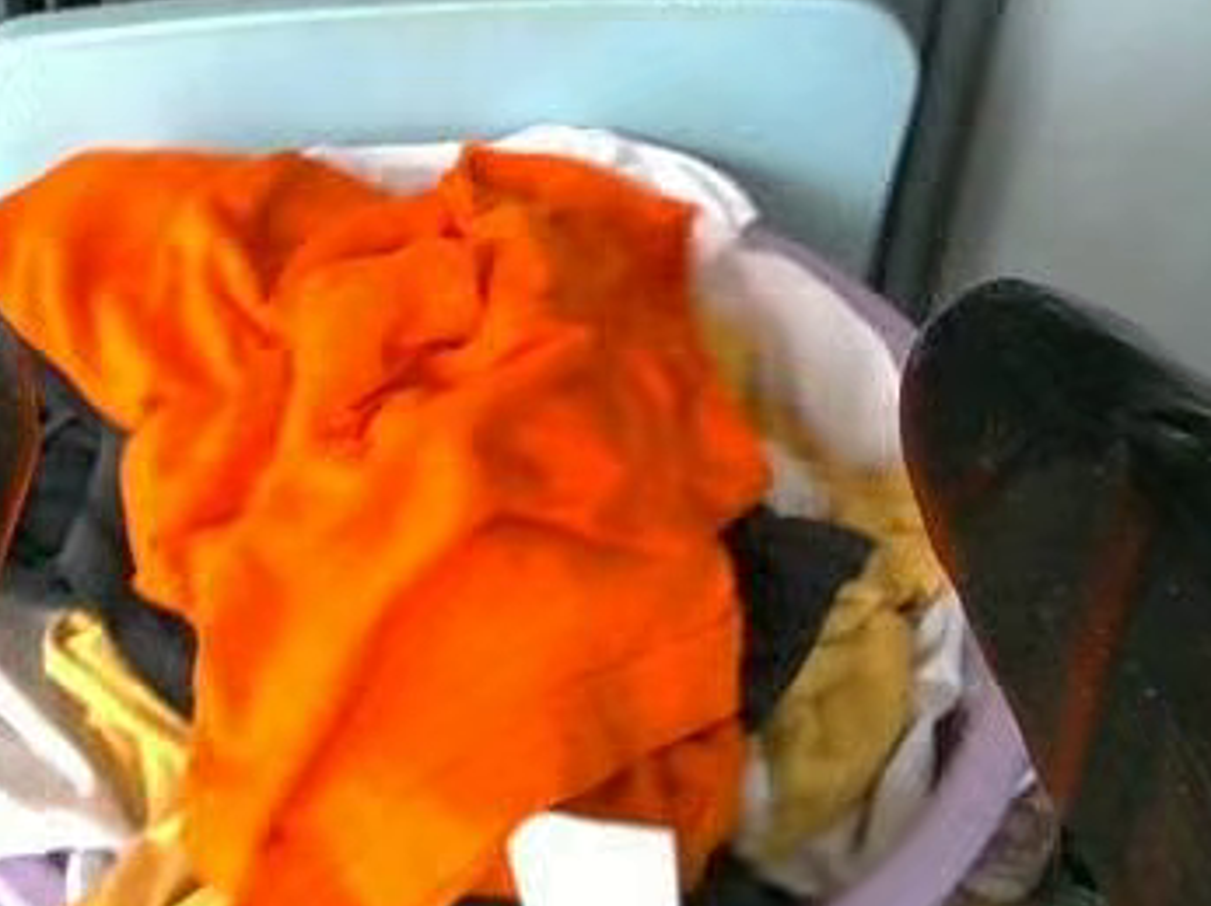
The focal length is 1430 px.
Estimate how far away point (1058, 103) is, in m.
0.89
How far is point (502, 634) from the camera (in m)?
0.30
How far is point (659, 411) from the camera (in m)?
0.36
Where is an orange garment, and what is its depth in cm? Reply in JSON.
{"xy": [439, 453], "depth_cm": 31.8}
